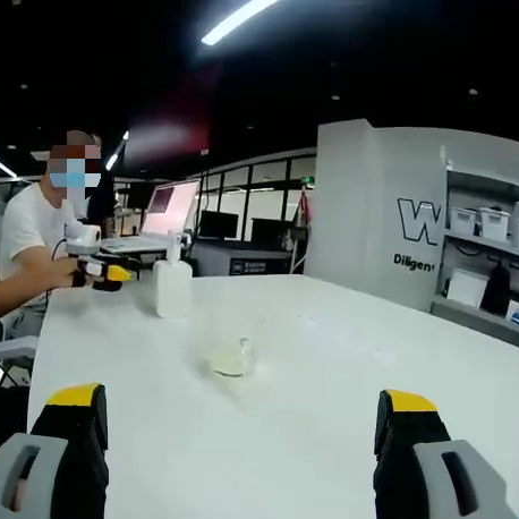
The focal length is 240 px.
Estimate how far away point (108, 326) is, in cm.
42.2
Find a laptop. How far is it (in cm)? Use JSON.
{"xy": [170, 204], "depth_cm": 87.1}
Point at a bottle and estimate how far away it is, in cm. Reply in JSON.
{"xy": [172, 274], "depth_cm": 50.6}
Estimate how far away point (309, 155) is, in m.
2.88
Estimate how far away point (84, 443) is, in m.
0.06
